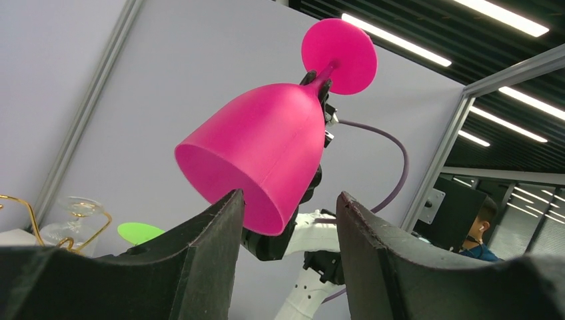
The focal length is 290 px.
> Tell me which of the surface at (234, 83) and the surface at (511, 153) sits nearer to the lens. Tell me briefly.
I'd say the surface at (234, 83).
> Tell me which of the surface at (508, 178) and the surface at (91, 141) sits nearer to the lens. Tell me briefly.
I'd say the surface at (91, 141).
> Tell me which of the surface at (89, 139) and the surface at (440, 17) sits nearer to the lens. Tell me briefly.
I'd say the surface at (89, 139).
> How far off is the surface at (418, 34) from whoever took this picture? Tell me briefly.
Close to 262 cm.
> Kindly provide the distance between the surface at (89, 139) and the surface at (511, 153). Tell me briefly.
Around 460 cm.
